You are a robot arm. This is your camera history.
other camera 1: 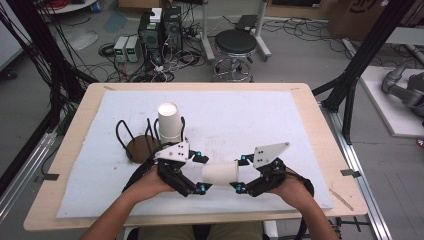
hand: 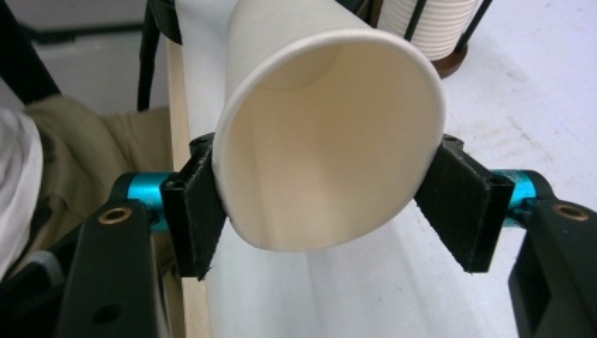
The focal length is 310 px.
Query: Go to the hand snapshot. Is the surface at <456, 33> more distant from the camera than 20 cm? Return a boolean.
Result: true
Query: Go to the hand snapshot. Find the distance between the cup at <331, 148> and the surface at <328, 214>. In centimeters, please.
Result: They're about 3.0 cm apart.
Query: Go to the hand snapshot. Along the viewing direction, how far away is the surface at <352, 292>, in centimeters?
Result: Around 18.1 cm.
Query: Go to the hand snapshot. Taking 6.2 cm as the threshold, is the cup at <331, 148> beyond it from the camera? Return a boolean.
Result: true
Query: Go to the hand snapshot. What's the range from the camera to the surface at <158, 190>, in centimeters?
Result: Around 8.0 cm.
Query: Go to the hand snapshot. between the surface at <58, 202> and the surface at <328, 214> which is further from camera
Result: The more distant is the surface at <58, 202>.
